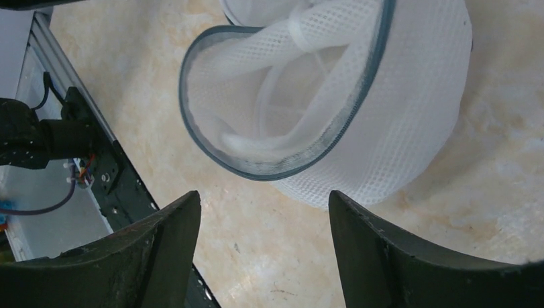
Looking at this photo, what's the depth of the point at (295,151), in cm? 15.7 centimetres
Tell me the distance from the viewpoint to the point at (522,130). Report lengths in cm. 18.2 centimetres
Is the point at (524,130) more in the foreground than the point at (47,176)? yes
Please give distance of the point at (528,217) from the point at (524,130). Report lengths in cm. 5.6 centimetres
